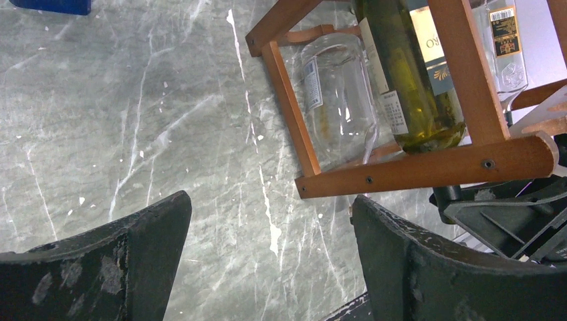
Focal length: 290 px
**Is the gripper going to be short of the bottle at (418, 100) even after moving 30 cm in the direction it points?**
no

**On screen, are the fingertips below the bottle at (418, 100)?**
Yes.

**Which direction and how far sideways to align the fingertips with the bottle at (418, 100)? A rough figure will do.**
That's 14 cm right.

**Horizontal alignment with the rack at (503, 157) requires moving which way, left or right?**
Confirmed: right.

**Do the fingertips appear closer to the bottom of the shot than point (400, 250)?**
No.

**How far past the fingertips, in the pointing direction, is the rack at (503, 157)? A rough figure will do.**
Around 5 cm forward.

